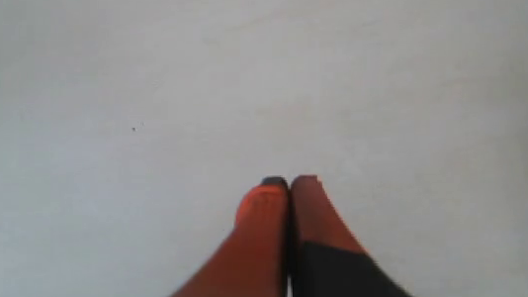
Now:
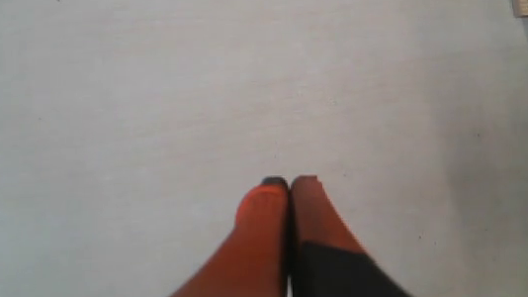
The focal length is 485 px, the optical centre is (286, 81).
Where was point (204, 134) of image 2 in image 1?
hidden
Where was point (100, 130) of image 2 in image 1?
[165, 235]
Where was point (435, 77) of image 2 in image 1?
[478, 164]
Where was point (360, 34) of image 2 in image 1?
[393, 127]
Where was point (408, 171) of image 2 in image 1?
[451, 263]
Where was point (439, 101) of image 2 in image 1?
[484, 189]
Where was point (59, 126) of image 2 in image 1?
[135, 233]
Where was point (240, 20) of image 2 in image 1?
[276, 127]
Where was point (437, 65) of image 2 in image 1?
[480, 151]
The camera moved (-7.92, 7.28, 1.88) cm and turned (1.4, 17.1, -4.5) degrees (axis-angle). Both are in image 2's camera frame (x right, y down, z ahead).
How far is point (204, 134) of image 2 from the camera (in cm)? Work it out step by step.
Same point in image 1: hidden, so can't triangulate
Depth ≈ 28.0 cm
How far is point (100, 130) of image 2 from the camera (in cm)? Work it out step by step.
Same point in image 1: (165, 235)
Lens distortion: small
Corrected for the turn = (165, 235) rotated by (-1.4, -17.1, 4.5) degrees = (-23, 253)
Parallax in x = -23 - 100 = -123 px
Pixels from centre = -23 - 286 = -309 px
Depth = (focal length · move right - pixels from centre · move ahead) / parallax = (485 · (-7.92) - (-309) · 1.88) / (-123) = (-3841.2 - (-580.92)) / (-123) = -3260.28 / (-123) = 26.5 cm
